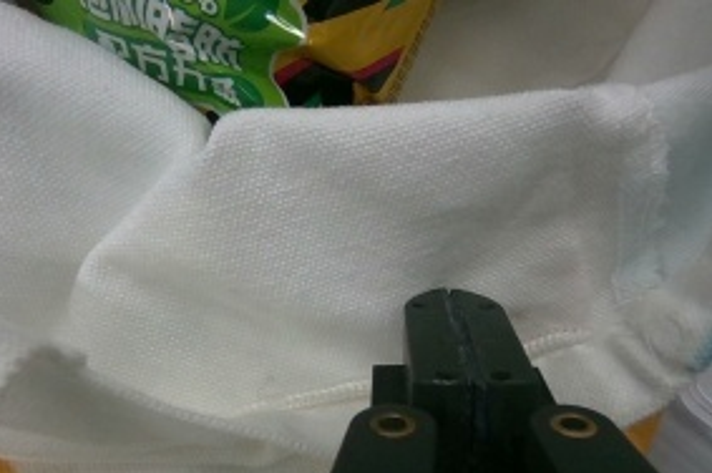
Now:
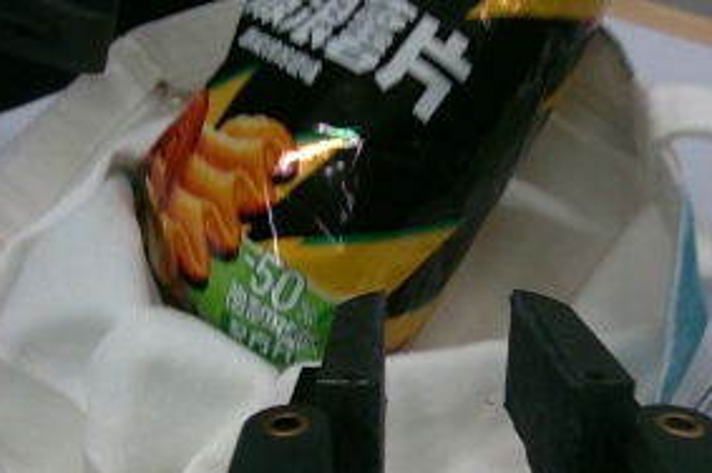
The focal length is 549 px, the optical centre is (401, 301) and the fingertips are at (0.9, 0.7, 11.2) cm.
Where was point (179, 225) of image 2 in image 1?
out of view
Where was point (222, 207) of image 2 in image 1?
out of view
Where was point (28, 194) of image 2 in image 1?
out of view
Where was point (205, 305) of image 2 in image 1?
[55, 11]
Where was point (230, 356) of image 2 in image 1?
[118, 85]
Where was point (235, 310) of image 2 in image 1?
[97, 13]
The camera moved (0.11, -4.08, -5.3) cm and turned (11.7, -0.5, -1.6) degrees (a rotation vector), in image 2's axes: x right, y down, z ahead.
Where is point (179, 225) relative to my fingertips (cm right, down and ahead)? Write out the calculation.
In image 1: out of view, so can't triangulate
Depth ≈ 17.7 cm
Right of the camera = (x - centre x) · depth / focal length = (179 - 401) · 17.7 / 549 = -7.2 cm
Down from the camera = (y - centre y) · depth / focal length = (225 - 301) · 17.7 / 549 = -2.5 cm
From the fingertips = (right, down, depth) - fingertips = (-7.2, -2.5, 17.7) - (0.9, 0.7, 11.2) = (-8.1, -3.2, 6.5) cm
Would the fingertips close on that exact spot? no
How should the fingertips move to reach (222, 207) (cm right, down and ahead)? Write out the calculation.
In image 1: out of view, so can't triangulate
Depth ≈ 16.7 cm
Right of the camera = (x - centre x) · depth / focal length = (222 - 401) · 16.7 / 549 = -5.4 cm
Down from the camera = (y - centre y) · depth / focal length = (207 - 301) · 16.7 / 549 = -2.9 cm
From the fingertips = (right, down, depth) - fingertips = (-5.4, -2.9, 16.7) - (0.9, 0.7, 11.2) = (-6.3, -3.6, 5.5) cm
Would the fingertips close on that exact spot? no
